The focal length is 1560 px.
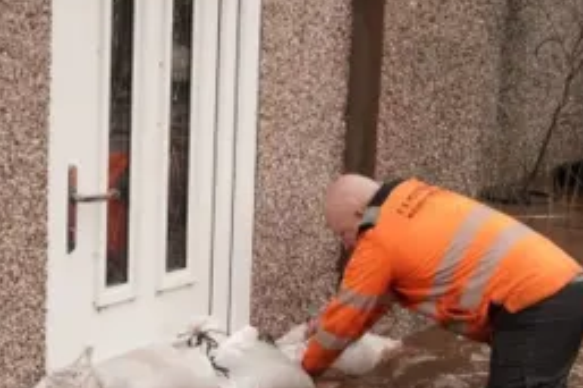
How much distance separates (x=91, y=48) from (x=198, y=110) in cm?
90

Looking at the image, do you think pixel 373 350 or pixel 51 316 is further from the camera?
pixel 373 350

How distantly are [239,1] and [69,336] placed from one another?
5.99 ft

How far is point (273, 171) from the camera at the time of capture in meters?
7.66

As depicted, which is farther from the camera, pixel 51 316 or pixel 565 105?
pixel 565 105

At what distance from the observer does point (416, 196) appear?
666 cm

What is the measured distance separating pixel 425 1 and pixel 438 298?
228 cm

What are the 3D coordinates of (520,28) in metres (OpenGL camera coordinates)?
(1.77, 1.28, -12.06)

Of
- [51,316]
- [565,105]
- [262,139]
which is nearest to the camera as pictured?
[51,316]

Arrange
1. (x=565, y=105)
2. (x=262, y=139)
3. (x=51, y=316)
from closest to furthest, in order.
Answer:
(x=51, y=316)
(x=262, y=139)
(x=565, y=105)

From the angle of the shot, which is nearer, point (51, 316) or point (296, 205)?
point (51, 316)

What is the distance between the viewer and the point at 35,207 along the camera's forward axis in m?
6.09

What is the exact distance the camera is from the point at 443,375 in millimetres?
7851

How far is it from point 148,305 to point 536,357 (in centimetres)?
173

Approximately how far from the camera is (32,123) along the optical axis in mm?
6016

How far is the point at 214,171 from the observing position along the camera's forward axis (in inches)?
289

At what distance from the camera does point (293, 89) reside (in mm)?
7708

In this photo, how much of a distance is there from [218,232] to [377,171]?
115 cm

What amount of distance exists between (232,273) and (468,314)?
1.34m

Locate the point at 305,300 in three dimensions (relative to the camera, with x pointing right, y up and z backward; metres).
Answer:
(0.07, -0.55, -8.08)

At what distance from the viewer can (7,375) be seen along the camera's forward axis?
607 centimetres

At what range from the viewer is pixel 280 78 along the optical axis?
757 cm

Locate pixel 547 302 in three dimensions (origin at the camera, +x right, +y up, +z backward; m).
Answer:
(1.07, -0.45, -6.56)
